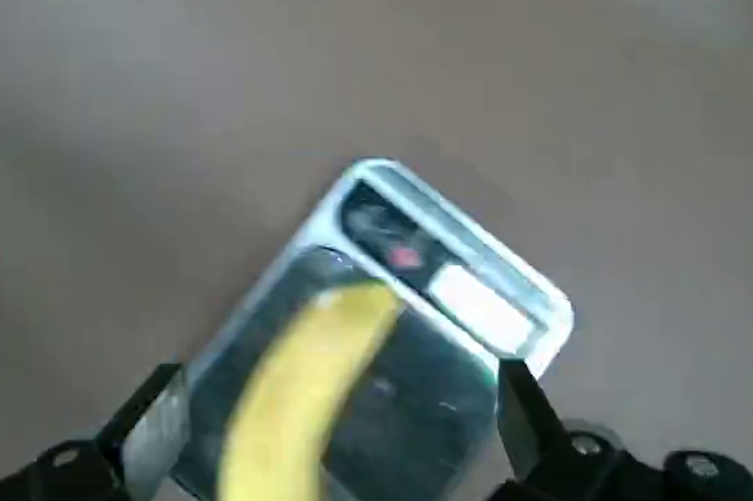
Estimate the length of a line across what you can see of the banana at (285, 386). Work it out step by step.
True span: about 5.1 cm
Edges: (253, 373), (339, 410)
Apparent span = sqrt((339 - 253)^2 + (410 - 373)^2) = 94 px
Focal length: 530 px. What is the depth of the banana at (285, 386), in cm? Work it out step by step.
Distance = focal length * true span / apparent span = 530 * 5.1 / 94 = 28.8 cm
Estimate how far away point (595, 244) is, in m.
0.320
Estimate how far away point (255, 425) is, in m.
0.267
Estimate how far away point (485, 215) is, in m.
0.317
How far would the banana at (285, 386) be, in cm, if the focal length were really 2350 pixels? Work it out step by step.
Distance = focal length * true span / apparent span = 2350 * 5.1 / 94 = 127.5 cm
